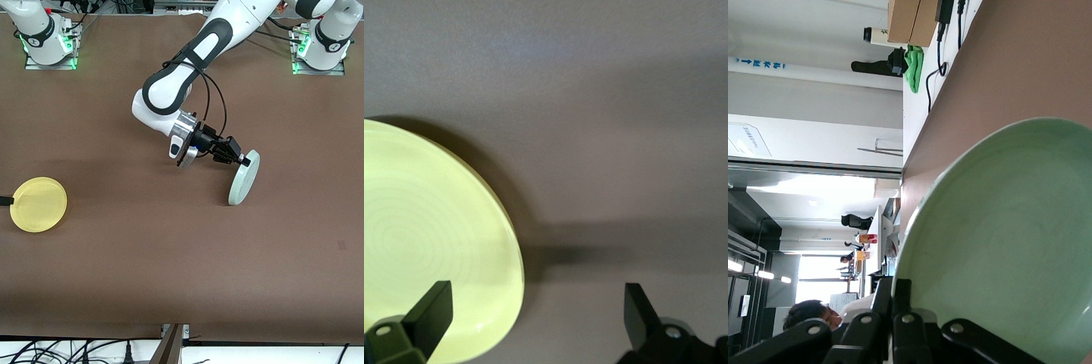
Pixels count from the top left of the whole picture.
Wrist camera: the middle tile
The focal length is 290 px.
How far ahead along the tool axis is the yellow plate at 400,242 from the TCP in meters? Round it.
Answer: 0.04 meters
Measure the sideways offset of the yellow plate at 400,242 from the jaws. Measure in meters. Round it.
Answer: Left by 0.10 meters
